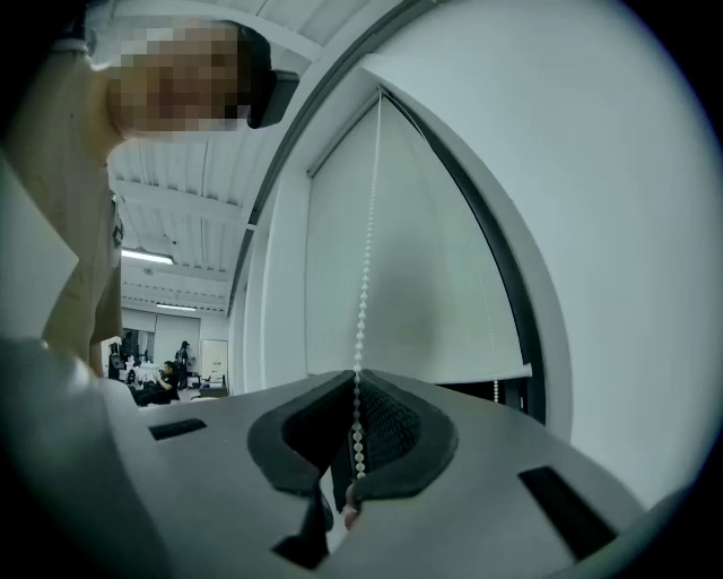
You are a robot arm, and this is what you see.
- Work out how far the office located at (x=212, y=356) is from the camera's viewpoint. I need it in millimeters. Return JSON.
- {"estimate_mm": 4503}
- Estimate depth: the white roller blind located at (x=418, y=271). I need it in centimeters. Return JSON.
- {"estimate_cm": 41.8}
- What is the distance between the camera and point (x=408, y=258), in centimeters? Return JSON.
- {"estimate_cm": 44.8}
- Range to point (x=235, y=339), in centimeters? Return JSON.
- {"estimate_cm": 268.4}
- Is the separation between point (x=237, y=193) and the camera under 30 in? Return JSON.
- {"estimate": false}
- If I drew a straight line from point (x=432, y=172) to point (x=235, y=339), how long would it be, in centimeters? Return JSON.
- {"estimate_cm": 358.5}
